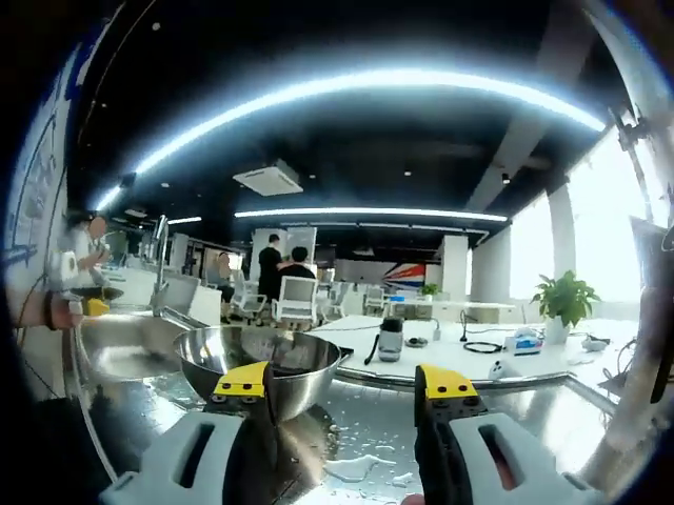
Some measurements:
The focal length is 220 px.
[request] Tell me how far into the scene the point at x=212, y=269 sits, measured from the camera. Roughly is fine.
[reply] 3.7 m
[request] Tell me how far into the scene the point at x=328, y=147 sits, measured from the camera. Roughly is fine.
[reply] 2.6 m
[request] Tell me how far into the scene the point at x=518, y=247 sits, measured from the camera. Roughly is fine.
[reply] 3.2 m
[request] Tell me how far into the scene the point at x=409, y=159 sits, measured from the camera. Roughly is fine.
[reply] 2.7 m
[request] Tell me how far into the scene the point at x=510, y=239 sits, measured from the camera. Roughly is fine.
[reply] 3.5 m
[request] Tell me how far into the scene the point at x=342, y=174 sits, measured from the camera. Roughly is fine.
[reply] 3.2 m
